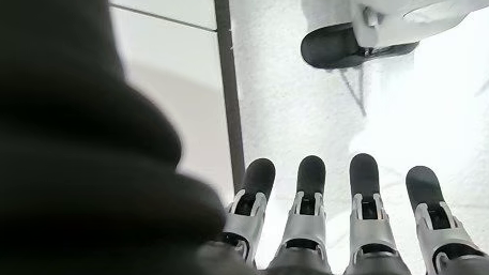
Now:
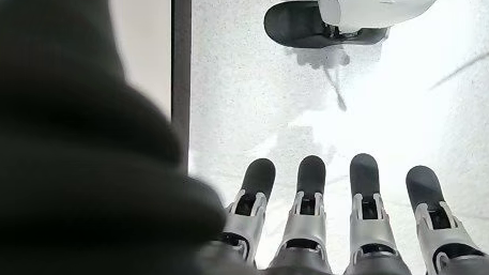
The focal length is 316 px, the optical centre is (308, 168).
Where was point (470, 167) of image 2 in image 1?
out of view
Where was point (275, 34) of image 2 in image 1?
[311, 60]
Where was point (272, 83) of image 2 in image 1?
[314, 106]
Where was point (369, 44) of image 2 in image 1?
[403, 54]
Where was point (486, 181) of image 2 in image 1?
out of view
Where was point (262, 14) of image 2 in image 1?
[298, 44]
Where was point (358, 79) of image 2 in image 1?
[393, 88]
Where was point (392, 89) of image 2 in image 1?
[432, 92]
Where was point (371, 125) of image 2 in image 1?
[417, 131]
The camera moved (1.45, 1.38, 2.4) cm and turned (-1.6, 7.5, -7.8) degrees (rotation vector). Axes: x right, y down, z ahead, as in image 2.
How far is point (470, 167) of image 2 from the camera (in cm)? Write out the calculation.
Same point in image 1: out of view, so can't triangulate
Depth ≈ 51.6 cm
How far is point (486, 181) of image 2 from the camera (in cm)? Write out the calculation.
Same point in image 1: out of view, so can't triangulate
Depth ≈ 51.7 cm
